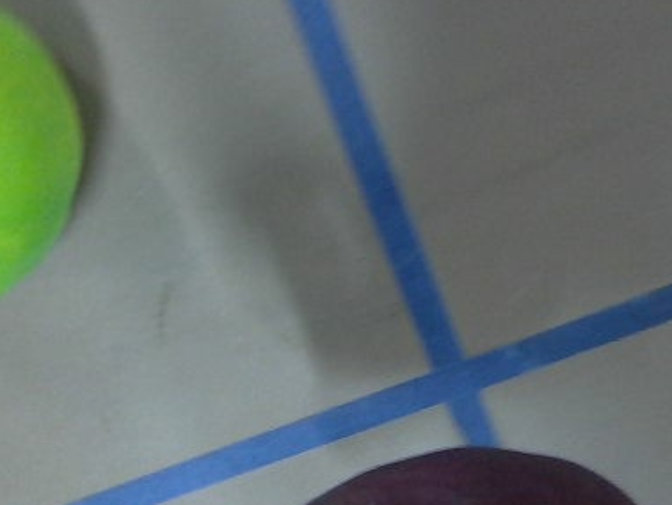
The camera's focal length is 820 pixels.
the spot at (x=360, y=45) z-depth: 212 millimeters
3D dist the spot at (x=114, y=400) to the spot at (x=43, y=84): 97 millimeters
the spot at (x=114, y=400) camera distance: 244 millimeters
